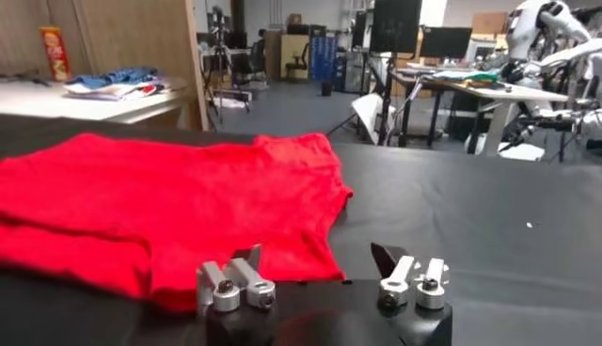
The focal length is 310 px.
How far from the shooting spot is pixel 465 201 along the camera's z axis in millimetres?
413

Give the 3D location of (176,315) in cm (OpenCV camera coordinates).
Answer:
(-9.5, 10.3, 23.0)

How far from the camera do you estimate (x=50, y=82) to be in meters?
1.254

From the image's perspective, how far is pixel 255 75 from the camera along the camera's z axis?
19.729 ft

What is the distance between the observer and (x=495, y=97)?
1.293 meters

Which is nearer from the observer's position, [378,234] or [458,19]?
[378,234]

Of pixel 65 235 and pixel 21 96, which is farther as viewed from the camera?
pixel 21 96

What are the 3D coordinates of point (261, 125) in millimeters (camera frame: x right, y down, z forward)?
(-502, -634, 3754)

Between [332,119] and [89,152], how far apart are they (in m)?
3.776

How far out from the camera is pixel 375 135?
124.54 inches

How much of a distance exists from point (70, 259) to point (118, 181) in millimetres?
169

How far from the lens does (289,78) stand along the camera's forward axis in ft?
22.948

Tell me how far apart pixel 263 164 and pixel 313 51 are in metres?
6.807

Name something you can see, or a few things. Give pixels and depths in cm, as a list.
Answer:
- shirt (170, 197): 37.5 cm

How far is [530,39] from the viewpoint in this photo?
7.141 ft

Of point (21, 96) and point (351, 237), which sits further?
point (21, 96)

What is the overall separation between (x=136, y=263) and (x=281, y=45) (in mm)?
7107

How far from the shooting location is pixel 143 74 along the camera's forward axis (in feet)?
3.589
